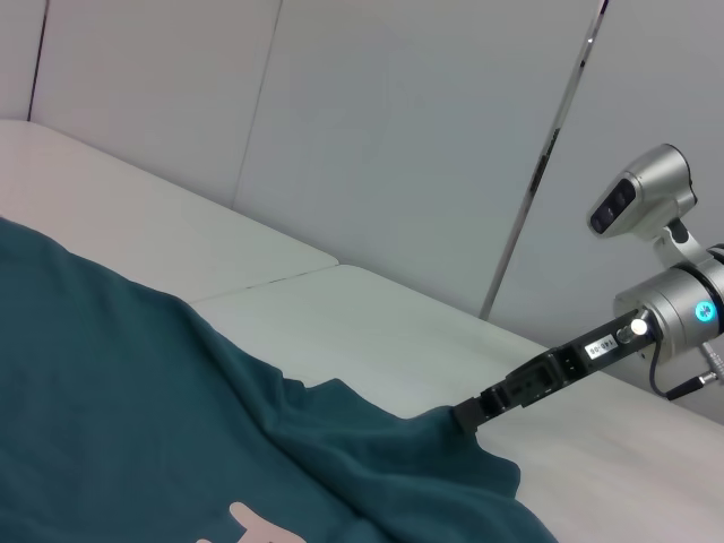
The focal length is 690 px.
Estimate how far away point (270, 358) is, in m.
0.553
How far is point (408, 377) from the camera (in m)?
0.597
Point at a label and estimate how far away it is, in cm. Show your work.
Pixel: (606, 344)
Edges: (587, 353), (615, 340)
Size in the image = √((615 - 587)² + (353 - 340)²) = 31 px
Actual size ≈ 2.0 cm
Distance = focal length · actual size / size in the image = 690 · 2.0 / 31 = 44.5 cm
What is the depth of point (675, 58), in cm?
70.4
